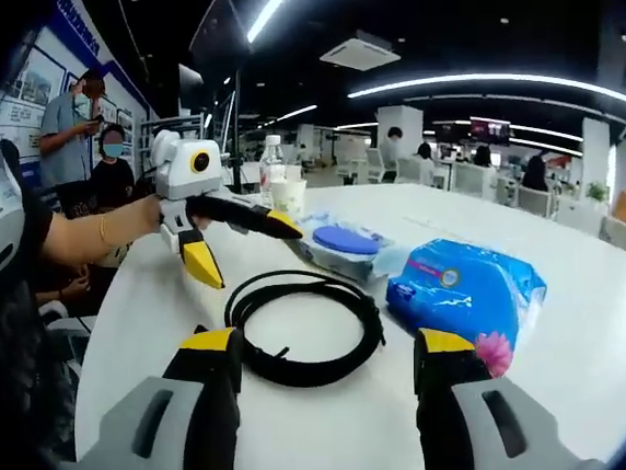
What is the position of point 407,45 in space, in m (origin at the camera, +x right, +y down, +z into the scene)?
(1.477, -3.023, 2.554)

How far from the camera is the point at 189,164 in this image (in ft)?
0.73

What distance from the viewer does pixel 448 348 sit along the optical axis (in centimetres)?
7.8

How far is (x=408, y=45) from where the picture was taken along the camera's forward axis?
8.332 feet

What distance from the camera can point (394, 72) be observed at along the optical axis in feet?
11.82

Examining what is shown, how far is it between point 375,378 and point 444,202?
29.80 inches

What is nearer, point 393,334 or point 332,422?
point 332,422

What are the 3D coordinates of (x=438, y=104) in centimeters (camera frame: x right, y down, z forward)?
(289.7, -303.4, 422.1)

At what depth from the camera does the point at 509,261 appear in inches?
5.51

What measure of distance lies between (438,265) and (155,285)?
1.031 ft

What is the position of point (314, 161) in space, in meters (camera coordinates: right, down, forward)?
(0.036, -1.826, 5.601)

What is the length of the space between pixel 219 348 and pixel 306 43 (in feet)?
14.01

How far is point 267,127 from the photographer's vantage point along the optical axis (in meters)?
5.50

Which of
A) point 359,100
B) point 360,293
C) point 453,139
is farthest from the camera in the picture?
point 359,100

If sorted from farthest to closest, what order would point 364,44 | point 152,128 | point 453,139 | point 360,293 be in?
1. point 152,128
2. point 453,139
3. point 364,44
4. point 360,293

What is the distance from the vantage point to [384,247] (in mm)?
323

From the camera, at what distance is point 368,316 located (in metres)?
0.19

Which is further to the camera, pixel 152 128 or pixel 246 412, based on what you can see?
pixel 152 128

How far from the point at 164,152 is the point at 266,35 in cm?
389.1

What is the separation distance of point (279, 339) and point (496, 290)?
176mm

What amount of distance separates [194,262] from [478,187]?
2.95 m

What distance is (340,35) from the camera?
2.59m

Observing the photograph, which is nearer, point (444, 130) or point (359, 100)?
point (444, 130)
